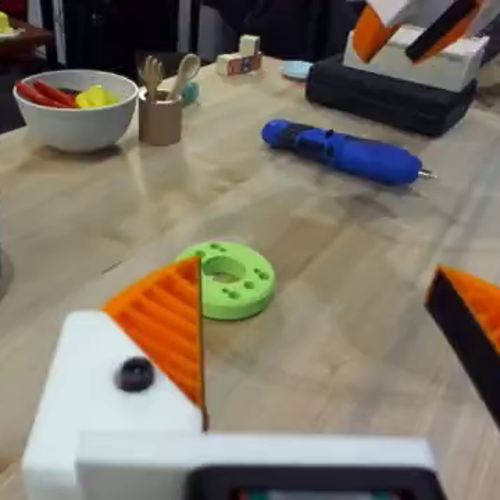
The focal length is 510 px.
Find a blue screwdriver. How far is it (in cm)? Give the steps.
Location: (375, 160)
Opposite edges: (261, 132), (435, 176)
Span in the image = sqrt((435 - 261)^2 + (176 - 132)^2) = 179 px
Physical span ≈ 22.7 cm
Distance = focal length * physical span / span in the image = 510 * 22.7 / 179 = 64.7 cm
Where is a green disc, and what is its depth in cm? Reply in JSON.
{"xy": [236, 270], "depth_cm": 45.0}
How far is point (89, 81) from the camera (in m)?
0.692
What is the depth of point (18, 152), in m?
0.645
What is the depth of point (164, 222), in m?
0.529
